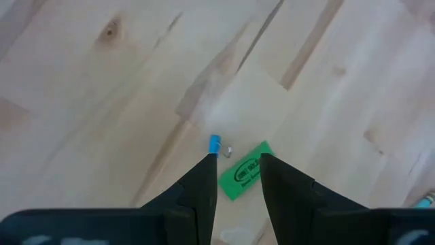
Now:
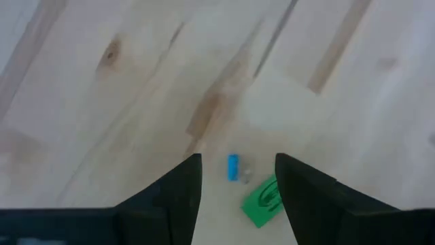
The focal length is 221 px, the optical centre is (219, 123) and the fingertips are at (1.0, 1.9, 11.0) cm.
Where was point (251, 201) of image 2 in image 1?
[227, 176]
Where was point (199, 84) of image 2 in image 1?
[190, 71]
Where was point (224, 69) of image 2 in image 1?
[213, 59]
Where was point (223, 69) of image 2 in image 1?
[212, 59]
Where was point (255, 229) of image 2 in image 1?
[229, 202]
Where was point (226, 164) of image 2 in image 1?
[208, 142]
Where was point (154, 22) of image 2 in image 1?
[154, 8]
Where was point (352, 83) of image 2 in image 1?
[313, 84]
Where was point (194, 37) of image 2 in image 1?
[189, 28]
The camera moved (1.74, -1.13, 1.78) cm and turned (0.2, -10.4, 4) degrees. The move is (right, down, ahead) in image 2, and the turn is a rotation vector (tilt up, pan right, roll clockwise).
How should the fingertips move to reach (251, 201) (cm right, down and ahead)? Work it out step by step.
In image 1: (227, 176)
Lens distortion: small
With the camera's turn undone = (227, 176) rotated by (-0.2, 10.4, -4) degrees = (272, 176)
Disparity in y = 176 - 201 = -25 px
Pixels from centre = 176 - 123 = 53 px
Depth = (focal length × move down - pixels from centre × move ahead) / disparity = (221 × (-1.13) - 53 × 1.78) / (-25) = (-249.73 - 94.34) / (-25) = -344.07 / (-25) = 13.8 cm
Right of the camera = (x - centre x) × depth / focal length = (251 - 219) × 13.8 / 221 = 2.0 cm
Down from the camera = (y - centre y) × depth / focal length = (201 - 123) × 13.8 / 221 = 4.9 cm
Offset = (right, down, depth) - fingertips = (2.0, 4.9, 13.8) - (1.0, 1.9, 11.0) = (1.0, 3.0, 2.8) cm
Between the fingers? no
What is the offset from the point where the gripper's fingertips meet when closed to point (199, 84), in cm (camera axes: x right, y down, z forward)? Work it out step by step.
In image 1: (190, 71)
Lens distortion: small
With the camera's turn undone = (190, 71) rotated by (-0.2, 10.4, -4) degrees = (227, 73)
Disparity in x = 227 - 199 = 28 px
Pixels from centre = 227 - 219 = 8 px
Depth = (focal length × move right - pixels from centre × move ahead) / disparity = (221 × 1.74 - 8 × 1.78) / 28 = (384.54 - 14.24) / 28 = 370.3 / 28 = 13.2 cm
Right of the camera = (x - centre x) × depth / focal length = (199 - 219) × 13.2 / 221 = -1.2 cm
Down from the camera = (y - centre y) × depth / focal length = (84 - 123) × 13.2 / 221 = -2.3 cm
Offset = (right, down, depth) - fingertips = (-1.2, -2.3, 13.2) - (1.0, 1.9, 11.0) = (-2.2, -4.2, 2.2) cm
Between the fingers? no
